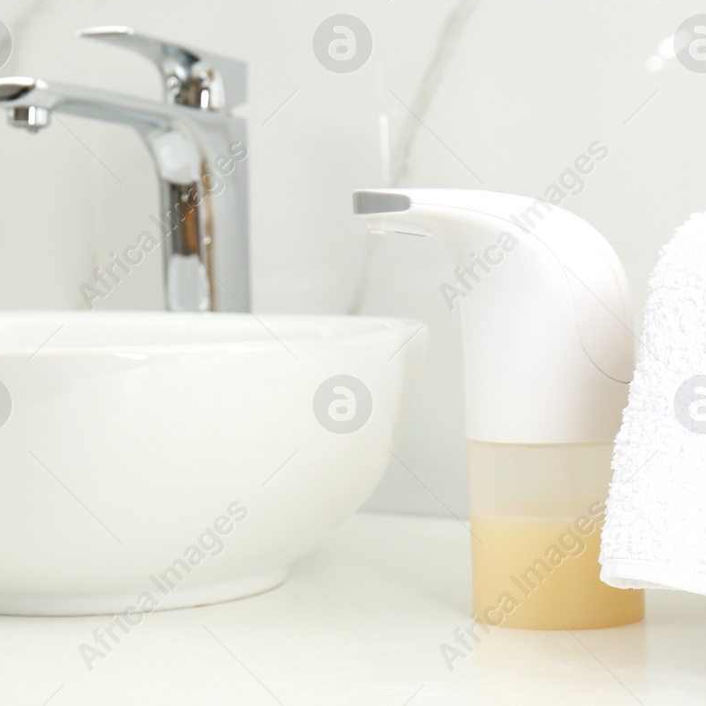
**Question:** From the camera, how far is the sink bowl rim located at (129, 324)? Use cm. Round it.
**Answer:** Roughly 110 cm.

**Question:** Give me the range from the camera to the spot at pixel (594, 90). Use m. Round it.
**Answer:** About 1.06 m from the camera.

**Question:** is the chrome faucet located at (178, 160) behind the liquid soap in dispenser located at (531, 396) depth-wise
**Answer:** yes

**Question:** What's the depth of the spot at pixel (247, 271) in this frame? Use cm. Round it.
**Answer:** Estimated at 113 cm.

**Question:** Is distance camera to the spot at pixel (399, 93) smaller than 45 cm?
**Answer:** no

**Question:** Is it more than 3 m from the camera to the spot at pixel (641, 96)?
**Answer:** no

